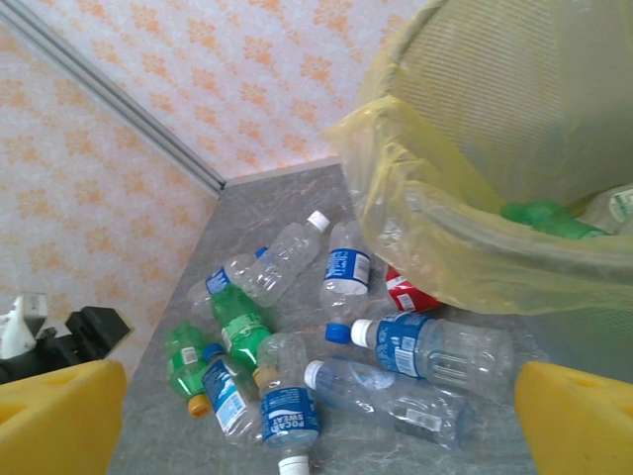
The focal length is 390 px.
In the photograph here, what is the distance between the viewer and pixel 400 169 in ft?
0.60

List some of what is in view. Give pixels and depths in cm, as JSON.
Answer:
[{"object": "green bottle", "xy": [543, 217], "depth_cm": 29.9}]

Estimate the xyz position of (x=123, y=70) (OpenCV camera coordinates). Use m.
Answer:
(-0.374, -0.310, 0.727)

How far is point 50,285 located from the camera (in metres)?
0.69

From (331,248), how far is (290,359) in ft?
0.49

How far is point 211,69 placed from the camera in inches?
25.95

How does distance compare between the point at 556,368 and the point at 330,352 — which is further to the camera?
the point at 330,352

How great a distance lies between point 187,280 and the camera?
2.565 ft

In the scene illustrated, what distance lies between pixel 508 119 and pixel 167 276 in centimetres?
76.5

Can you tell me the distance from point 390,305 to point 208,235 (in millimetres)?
489

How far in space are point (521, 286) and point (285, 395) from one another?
341 mm

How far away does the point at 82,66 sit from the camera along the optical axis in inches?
28.42

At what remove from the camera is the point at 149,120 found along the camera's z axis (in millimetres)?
819

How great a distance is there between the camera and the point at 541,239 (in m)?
0.13

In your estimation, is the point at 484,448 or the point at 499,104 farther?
the point at 484,448

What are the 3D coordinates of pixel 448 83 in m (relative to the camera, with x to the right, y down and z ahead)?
(0.088, -0.103, 0.264)

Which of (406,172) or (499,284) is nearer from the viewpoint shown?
(499,284)

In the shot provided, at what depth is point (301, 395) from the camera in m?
0.43
